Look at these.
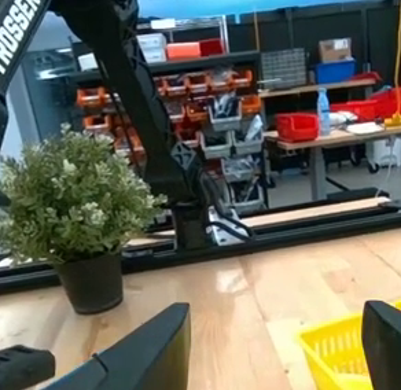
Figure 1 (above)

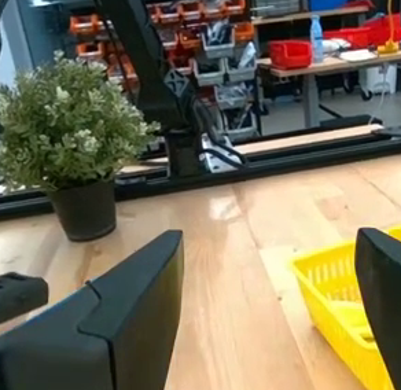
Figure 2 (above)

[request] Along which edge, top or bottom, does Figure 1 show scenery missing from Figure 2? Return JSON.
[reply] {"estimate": "top"}
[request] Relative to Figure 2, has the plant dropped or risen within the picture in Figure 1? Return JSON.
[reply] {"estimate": "dropped"}
